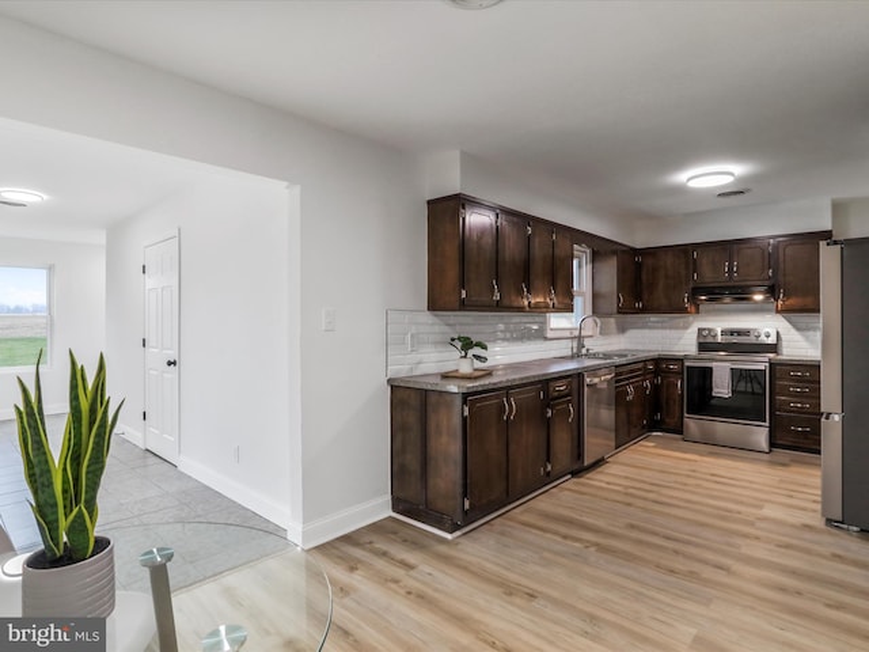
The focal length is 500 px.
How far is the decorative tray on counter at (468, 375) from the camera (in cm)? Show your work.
Edges: (441, 375), (492, 373)
Actual size ≈ 35.5 cm
Apparent size = √((492 − 441)² + (375 − 373)²) = 51 px
Depth = focal length × actual size / apparent size = 500 × 35.5 / 51 = 348.0 cm
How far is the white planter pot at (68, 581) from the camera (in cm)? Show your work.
Edges: (21, 576), (115, 576)
Actual size ≈ 18.8 cm
Apparent size = 115 − 21 = 94 px
Depth = focal length × actual size / apparent size = 500 × 18.8 / 94 = 100.0 cm
